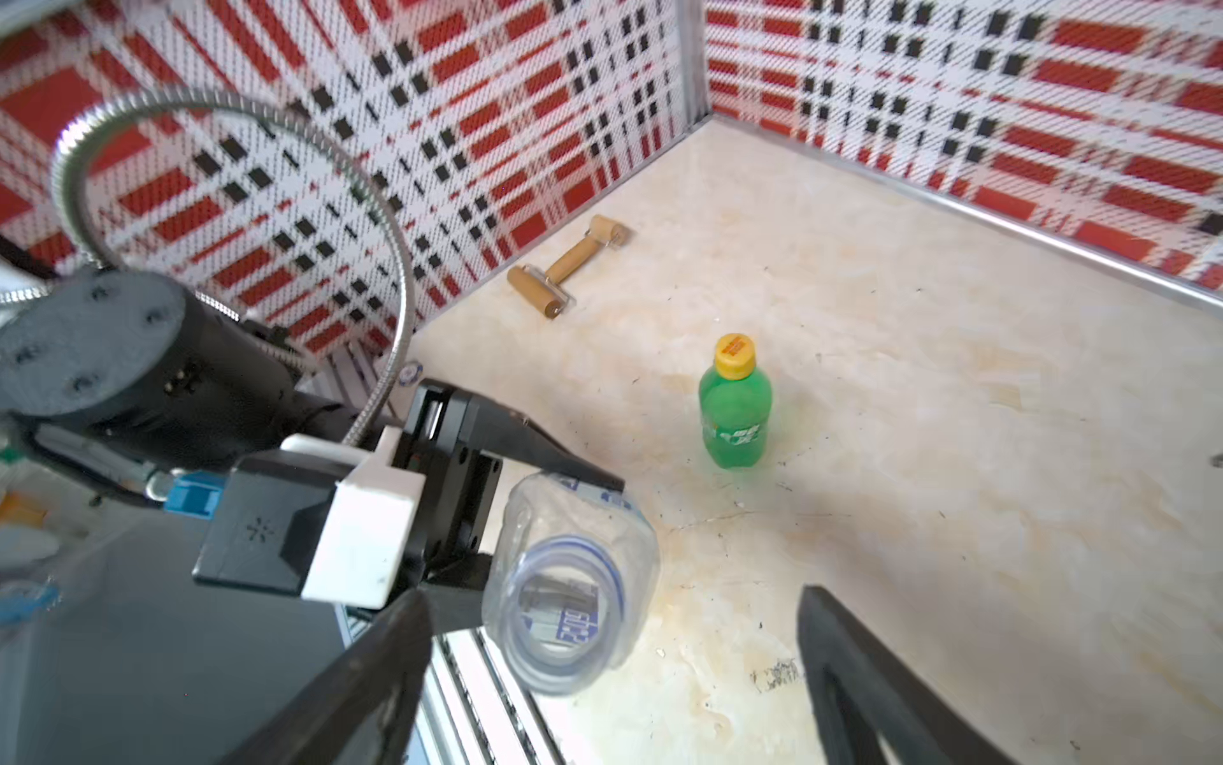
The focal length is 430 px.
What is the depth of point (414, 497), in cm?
12.3
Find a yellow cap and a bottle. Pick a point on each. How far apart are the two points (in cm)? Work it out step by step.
Yellow cap: pixel (736, 349), depth ≈ 32.0 cm
Bottle: pixel (736, 391), depth ≈ 34.1 cm
Gap in the image plane ≈ 3.1 cm
Depth gap = 34.1 − 32.0 = 2.1 cm
Straight-line distance = √(gap in the image plane² + depth gap²) = √(3.1² + 2.1²) = 3.7 cm
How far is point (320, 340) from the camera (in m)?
0.649
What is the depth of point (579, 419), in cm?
50.9
